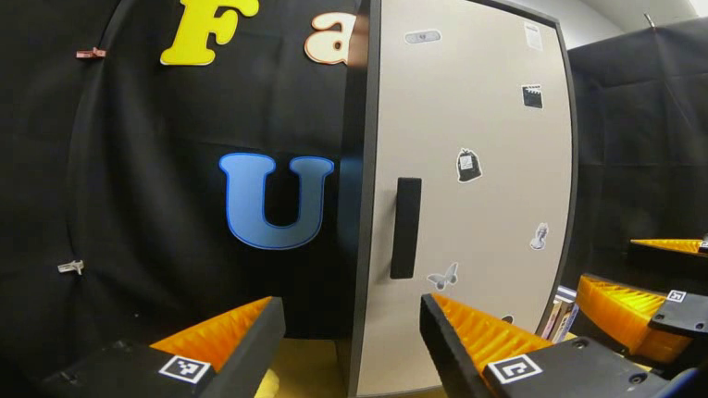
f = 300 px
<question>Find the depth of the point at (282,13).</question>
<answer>75.8cm</answer>
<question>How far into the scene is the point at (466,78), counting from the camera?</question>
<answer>39.2cm</answer>
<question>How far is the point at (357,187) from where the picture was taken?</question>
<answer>40.6cm</answer>
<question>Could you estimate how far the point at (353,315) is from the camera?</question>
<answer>40.9cm</answer>
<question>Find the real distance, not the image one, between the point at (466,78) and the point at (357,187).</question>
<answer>25.2cm</answer>
